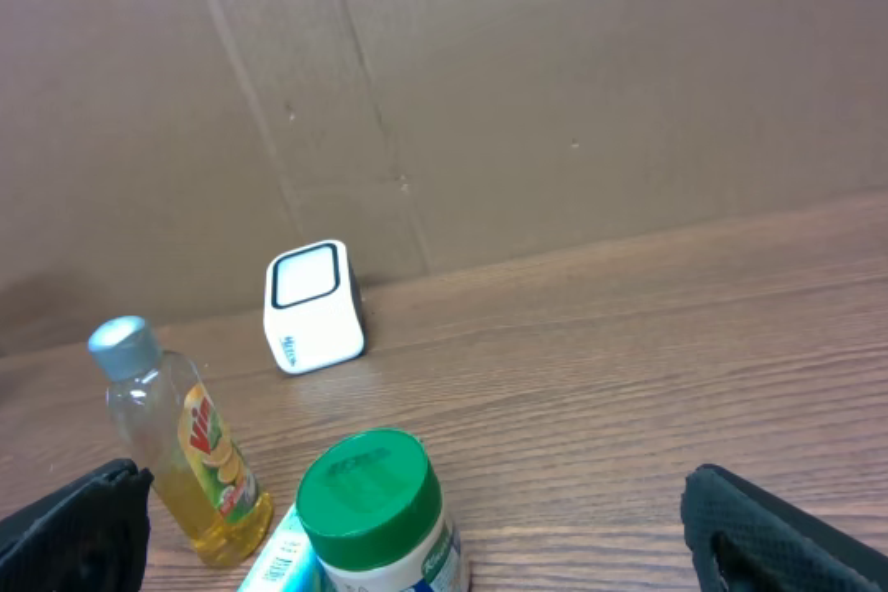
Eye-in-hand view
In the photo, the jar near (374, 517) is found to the left of the gripper.
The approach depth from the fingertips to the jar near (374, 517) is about 10 cm.
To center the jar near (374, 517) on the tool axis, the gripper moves 2 cm to the left and 11 cm down.
